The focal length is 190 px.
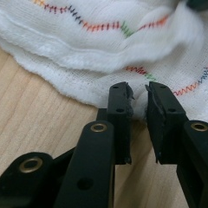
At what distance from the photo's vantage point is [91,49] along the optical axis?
0.348ft

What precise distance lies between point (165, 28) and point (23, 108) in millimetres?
92

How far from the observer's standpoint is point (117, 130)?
0.07m

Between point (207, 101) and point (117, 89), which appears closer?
point (117, 89)

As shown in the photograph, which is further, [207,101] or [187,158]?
[207,101]

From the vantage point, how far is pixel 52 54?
0.355 ft

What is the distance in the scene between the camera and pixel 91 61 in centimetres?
10.4

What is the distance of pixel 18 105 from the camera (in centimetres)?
11.5

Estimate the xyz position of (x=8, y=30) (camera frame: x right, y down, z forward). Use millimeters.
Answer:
(-52, -41, 109)

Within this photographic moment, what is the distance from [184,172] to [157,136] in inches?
0.69

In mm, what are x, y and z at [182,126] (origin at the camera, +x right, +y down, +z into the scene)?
(28, 8, 64)

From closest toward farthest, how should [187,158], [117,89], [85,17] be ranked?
[187,158] < [117,89] < [85,17]

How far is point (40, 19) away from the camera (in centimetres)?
10.7

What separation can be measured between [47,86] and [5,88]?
2.5 centimetres

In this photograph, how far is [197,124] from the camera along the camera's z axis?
0.207ft

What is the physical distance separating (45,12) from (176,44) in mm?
75

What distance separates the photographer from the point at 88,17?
11.0 cm

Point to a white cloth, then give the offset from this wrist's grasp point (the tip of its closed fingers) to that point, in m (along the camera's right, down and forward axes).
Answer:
(114, 48), offset (-0.016, -0.038, -0.005)
